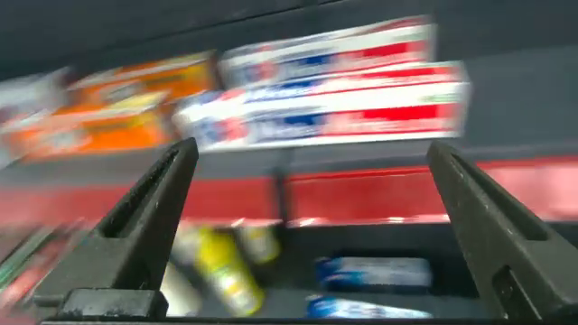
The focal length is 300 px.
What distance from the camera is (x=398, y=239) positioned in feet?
2.051

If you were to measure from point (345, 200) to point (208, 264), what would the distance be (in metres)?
0.347

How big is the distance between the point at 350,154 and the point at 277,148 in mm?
62

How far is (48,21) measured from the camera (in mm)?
498

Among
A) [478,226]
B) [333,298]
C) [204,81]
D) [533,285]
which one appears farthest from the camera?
[333,298]

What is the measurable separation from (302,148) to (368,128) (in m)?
0.054

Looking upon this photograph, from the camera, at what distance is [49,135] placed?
310mm

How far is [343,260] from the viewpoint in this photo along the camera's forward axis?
1.894ft

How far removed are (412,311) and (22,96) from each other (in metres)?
0.671

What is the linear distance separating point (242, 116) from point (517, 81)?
0.769 ft

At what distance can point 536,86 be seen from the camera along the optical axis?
0.783 ft

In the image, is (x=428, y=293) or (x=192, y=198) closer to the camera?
(x=192, y=198)

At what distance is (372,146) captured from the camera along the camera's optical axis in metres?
0.224

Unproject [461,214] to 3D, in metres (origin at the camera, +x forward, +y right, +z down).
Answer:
(0.102, 0.060, 0.017)

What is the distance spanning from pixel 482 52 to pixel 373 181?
0.207 metres

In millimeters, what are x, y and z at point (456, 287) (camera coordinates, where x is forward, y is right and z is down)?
(534, 304, 220)

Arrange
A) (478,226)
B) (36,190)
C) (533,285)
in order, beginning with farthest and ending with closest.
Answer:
(36,190)
(478,226)
(533,285)

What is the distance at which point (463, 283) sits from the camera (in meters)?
0.537

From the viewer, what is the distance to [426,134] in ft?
0.703

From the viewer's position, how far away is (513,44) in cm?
29.7

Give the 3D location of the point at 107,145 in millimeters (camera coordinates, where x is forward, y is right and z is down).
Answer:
(305, -190, -22)

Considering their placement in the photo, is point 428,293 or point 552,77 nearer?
point 552,77

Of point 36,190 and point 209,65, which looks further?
point 209,65
